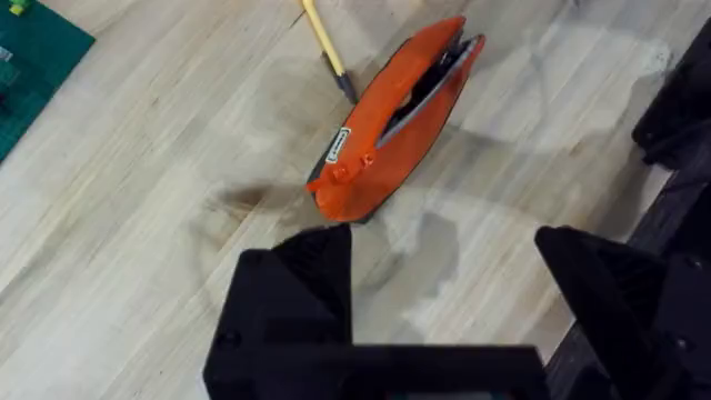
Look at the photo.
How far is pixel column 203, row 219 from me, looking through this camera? 16.3 in.
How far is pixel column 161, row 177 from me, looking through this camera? 16.2 in.
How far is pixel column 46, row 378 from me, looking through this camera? 15.3 in.
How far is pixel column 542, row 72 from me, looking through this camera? 18.4 in.
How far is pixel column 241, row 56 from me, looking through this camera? 16.8 in.
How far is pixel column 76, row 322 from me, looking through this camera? 15.5 in.
